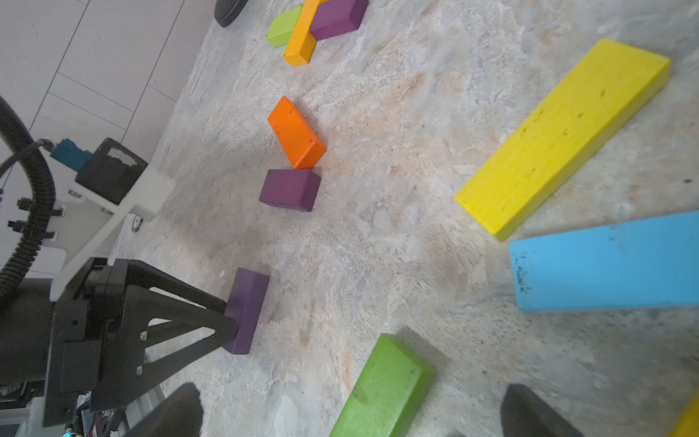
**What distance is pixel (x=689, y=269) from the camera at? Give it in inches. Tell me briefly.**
Depth: 4.0 inches.

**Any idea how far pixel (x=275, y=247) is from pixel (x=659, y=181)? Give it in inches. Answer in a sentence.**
The distance is about 9.6 inches.

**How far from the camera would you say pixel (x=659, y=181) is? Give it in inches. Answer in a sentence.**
It's roughly 4.8 inches from the lens.

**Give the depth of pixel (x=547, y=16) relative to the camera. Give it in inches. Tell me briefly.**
Maybe 6.8 inches.

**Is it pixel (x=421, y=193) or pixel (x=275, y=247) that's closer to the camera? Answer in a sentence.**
Pixel (x=421, y=193) is nearer the lens.

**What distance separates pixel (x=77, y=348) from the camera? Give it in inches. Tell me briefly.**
Approximately 6.8 inches.

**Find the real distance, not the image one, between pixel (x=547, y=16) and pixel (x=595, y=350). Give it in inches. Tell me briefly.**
Approximately 6.4 inches.

